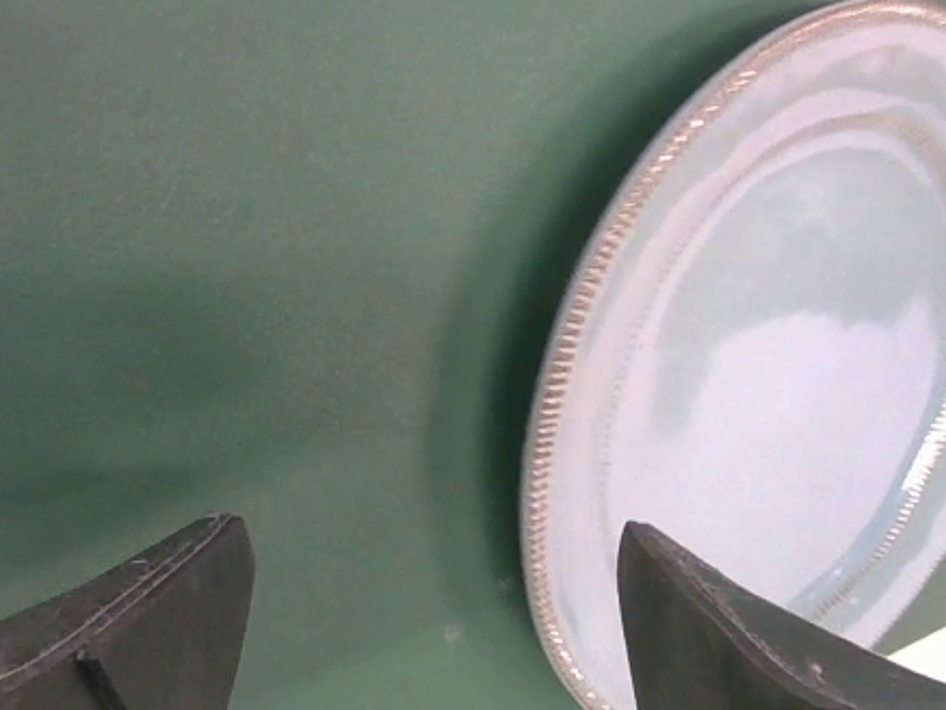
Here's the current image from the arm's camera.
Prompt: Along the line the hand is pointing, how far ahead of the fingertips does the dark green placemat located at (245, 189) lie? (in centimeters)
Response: Around 5.4 centimeters

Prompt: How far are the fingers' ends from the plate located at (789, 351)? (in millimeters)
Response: Around 148 millimeters

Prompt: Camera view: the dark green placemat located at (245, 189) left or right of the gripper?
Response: Left

